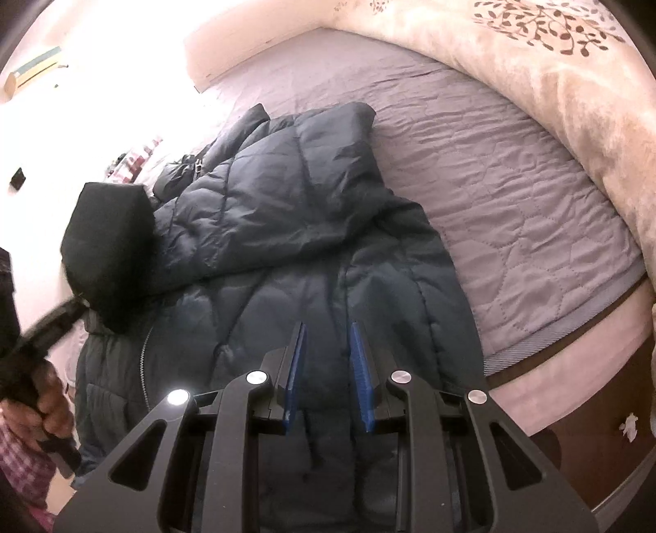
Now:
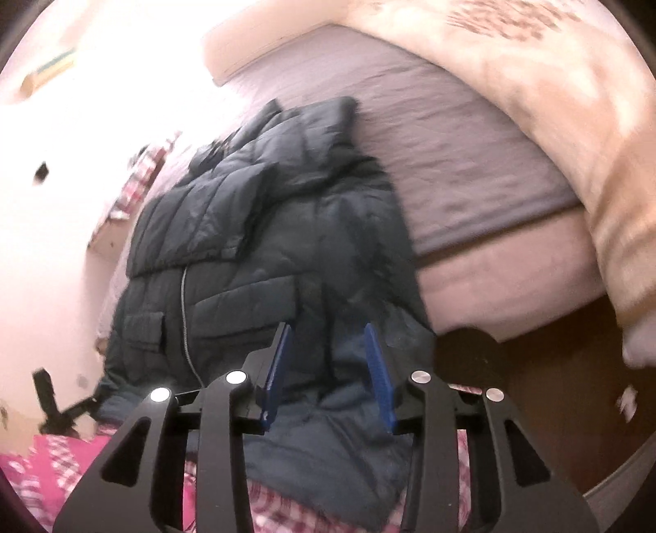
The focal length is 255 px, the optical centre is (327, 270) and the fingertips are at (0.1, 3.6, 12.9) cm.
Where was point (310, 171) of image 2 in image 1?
[316, 223]
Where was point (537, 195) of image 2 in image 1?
[616, 274]
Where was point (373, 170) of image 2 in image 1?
[417, 226]
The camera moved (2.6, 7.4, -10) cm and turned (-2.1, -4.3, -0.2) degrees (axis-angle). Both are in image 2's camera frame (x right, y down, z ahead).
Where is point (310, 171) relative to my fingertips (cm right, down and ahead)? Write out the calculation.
Same point in image 1: (316, 223)
Lens distortion: too large to triangulate
Estimated depth ~ 28.6 cm
Right of the camera ~ -1.9 cm
Down from the camera ~ -11.7 cm
From the fingertips = (right, down, depth) - fingertips = (-1.9, -11.7, 28.6) - (0.1, 3.6, 12.9) = (-2.0, -15.3, 15.7) cm
Would closing now pinch that exact spot? no
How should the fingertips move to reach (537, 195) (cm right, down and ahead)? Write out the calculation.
Same point in image 1: (616, 274)
Lens distortion: too large to triangulate
Estimated depth ~ 18.2 cm
Right of the camera ~ 21.2 cm
Down from the camera ~ -7.5 cm
From the fingertips = (right, down, depth) - fingertips = (21.2, -7.5, 18.2) - (0.1, 3.6, 12.9) = (21.1, -11.1, 5.3) cm
Would closing now pinch that exact spot? no
